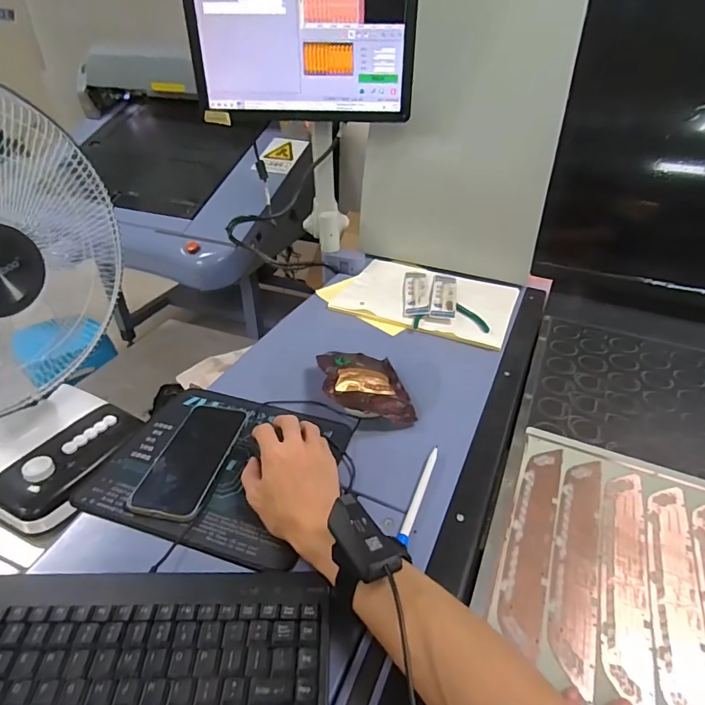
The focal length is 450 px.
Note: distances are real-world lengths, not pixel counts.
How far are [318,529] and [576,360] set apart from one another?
0.50 m

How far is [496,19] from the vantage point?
794mm

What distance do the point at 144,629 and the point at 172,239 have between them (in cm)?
134.0

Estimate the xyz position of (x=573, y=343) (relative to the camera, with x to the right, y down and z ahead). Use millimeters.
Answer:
(362, -15, 737)

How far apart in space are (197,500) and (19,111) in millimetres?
610

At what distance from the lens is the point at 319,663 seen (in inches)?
13.19

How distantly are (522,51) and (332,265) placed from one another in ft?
1.67

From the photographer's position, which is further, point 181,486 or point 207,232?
point 207,232

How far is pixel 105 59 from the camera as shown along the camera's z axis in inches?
69.53

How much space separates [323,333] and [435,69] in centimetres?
55.3

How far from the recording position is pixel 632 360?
0.70 metres

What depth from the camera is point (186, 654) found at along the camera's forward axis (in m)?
0.34

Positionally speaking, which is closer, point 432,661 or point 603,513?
point 432,661

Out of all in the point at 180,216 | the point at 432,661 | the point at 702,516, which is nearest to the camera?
the point at 432,661

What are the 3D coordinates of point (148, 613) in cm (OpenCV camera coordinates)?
(-16.2, 20.8, 35.7)

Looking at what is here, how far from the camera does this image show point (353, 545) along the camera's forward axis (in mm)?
346

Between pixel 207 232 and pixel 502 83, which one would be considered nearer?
pixel 502 83

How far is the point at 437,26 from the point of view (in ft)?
2.71

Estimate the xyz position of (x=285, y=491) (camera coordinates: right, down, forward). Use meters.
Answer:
(-0.064, 0.133, 0.431)

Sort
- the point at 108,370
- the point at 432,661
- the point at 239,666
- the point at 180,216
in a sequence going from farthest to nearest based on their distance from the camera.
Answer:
the point at 180,216 → the point at 108,370 → the point at 239,666 → the point at 432,661

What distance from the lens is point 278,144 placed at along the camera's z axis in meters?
1.63

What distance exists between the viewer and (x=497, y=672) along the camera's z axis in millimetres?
274

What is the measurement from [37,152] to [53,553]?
0.58 metres
